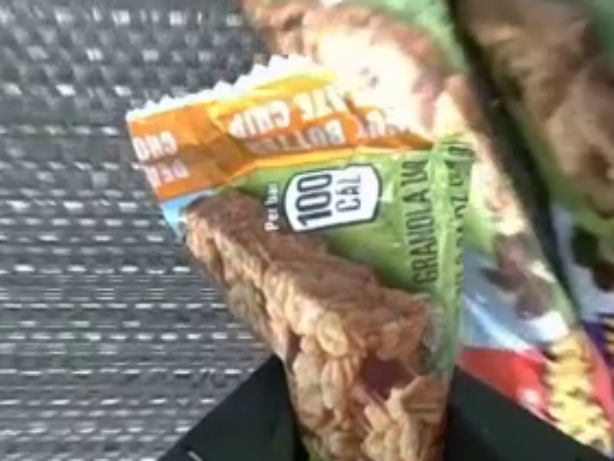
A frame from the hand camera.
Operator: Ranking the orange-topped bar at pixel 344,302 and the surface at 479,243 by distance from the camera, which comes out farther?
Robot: the surface at 479,243
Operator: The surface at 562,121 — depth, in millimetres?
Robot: ~127 mm
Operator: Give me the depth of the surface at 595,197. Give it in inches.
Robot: ~5.1 in
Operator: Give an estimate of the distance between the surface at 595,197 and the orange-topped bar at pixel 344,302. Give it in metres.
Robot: ~0.070 m
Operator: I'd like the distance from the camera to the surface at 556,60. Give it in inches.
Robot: ~4.9 in
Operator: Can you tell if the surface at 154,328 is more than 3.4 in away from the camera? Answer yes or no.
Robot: yes
